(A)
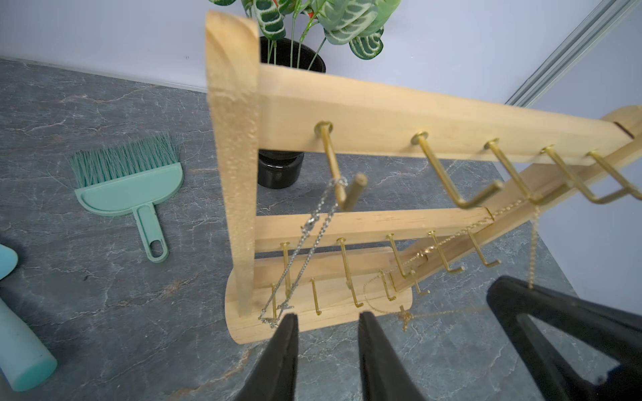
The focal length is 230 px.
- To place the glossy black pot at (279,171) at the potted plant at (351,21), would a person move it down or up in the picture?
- Up
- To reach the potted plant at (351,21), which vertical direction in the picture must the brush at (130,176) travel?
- Up
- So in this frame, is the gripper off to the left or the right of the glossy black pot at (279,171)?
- Right
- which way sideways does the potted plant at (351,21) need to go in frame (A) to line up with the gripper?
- Left
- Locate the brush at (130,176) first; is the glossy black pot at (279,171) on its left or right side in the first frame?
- Right
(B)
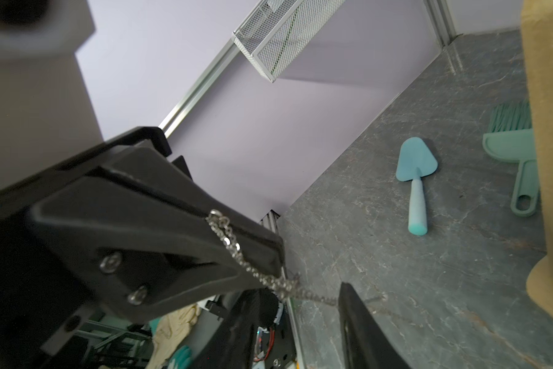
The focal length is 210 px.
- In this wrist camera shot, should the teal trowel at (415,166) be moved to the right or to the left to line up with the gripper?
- Left
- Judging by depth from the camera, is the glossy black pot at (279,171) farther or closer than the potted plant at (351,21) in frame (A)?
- Farther
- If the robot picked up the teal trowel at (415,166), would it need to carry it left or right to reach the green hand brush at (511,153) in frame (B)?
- Right
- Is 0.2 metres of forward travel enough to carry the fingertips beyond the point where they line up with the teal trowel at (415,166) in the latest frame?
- No
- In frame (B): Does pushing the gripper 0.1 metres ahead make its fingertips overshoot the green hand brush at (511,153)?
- No
